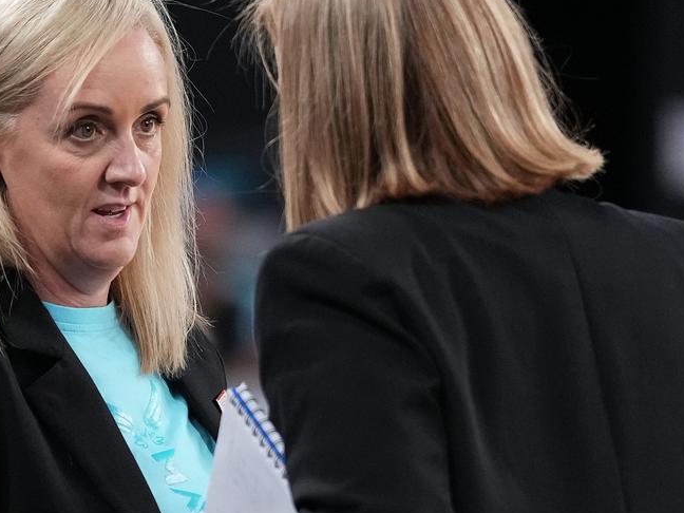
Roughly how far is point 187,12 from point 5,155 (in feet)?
39.1

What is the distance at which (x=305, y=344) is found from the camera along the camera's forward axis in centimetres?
325

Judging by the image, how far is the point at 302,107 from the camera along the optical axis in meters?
3.57

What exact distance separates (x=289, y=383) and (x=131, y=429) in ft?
3.22

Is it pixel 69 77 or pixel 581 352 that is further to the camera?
pixel 69 77

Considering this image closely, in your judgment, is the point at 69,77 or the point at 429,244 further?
the point at 69,77

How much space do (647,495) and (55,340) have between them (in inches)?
37.8

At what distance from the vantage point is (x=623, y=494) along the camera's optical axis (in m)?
3.39

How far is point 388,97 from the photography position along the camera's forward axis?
11.4 ft

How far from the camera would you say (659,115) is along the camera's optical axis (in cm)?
1818

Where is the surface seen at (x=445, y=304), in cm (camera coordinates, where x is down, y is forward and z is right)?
(5, 329, 10)

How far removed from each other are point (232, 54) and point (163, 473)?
12132 mm

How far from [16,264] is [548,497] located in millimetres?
1058

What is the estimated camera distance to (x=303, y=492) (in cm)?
321

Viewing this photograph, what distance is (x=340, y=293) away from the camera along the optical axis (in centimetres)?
324

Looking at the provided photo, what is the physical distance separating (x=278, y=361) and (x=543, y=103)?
48 cm

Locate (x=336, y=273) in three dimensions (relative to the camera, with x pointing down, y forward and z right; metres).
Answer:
(0.02, 3.26, -0.01)

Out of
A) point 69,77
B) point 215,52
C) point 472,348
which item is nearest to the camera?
point 472,348

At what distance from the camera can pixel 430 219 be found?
3.40m

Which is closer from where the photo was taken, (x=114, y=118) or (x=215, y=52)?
(x=114, y=118)

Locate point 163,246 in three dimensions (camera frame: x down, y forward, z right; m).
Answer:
(-0.01, 4.78, -0.25)

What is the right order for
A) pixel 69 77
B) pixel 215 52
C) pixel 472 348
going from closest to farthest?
1. pixel 472 348
2. pixel 69 77
3. pixel 215 52

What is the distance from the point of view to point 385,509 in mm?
3099
